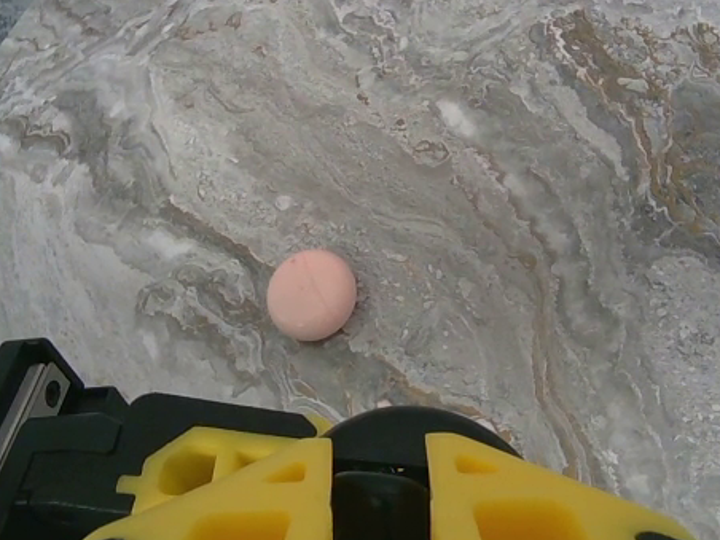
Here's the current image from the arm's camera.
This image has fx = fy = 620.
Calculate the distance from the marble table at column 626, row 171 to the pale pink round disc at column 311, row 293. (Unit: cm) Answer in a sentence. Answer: The Euclidean distance from the marble table to the pale pink round disc measures 17.3 cm.
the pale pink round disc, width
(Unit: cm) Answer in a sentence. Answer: The pale pink round disc has a width of 4.8 cm.
